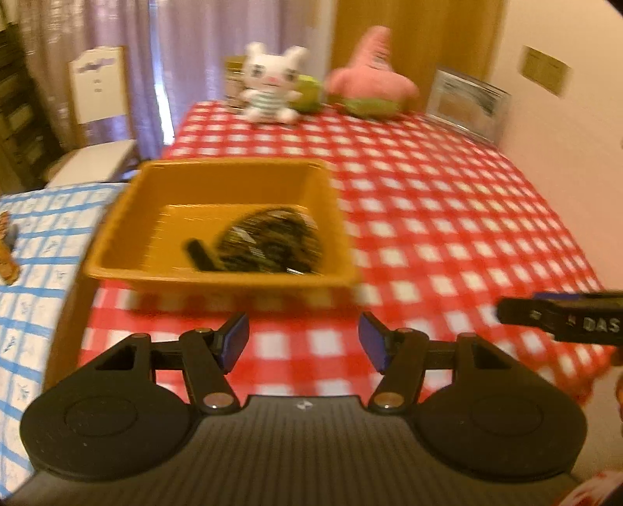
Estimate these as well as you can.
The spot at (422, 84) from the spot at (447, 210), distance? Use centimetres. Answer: 49.1 centimetres
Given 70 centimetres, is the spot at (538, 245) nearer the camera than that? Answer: yes
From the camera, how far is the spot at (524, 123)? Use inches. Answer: 22.0 inches
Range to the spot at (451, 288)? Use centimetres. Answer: 33.4 centimetres
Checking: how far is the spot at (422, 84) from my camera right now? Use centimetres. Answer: 69.8 centimetres
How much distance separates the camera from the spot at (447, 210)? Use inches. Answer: 17.6 inches
